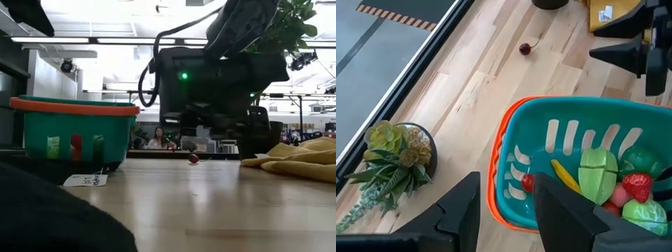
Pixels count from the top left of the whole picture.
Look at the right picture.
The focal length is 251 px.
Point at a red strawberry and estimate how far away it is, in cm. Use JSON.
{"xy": [637, 186], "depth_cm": 29.4}
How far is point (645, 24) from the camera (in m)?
0.366
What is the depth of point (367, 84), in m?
1.633
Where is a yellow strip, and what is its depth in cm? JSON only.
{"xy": [566, 175], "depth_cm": 35.5}
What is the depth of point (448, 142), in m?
0.415
